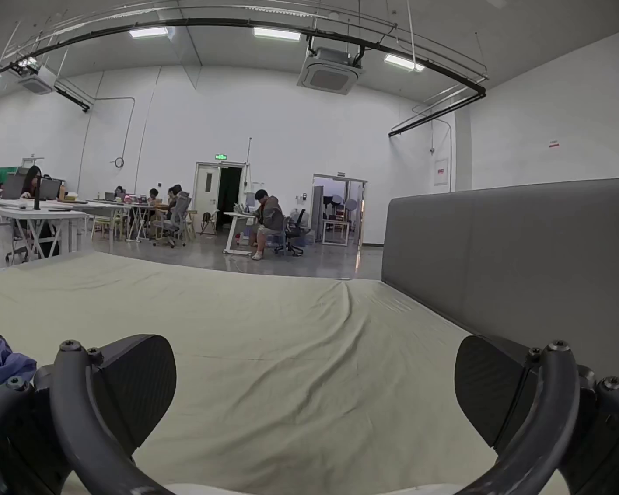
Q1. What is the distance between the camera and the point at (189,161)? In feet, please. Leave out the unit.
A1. 20.8

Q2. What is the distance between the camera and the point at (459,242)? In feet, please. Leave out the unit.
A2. 2.7

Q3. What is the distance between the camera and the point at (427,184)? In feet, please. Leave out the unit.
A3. 25.2

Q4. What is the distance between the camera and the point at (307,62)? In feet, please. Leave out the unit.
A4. 10.6

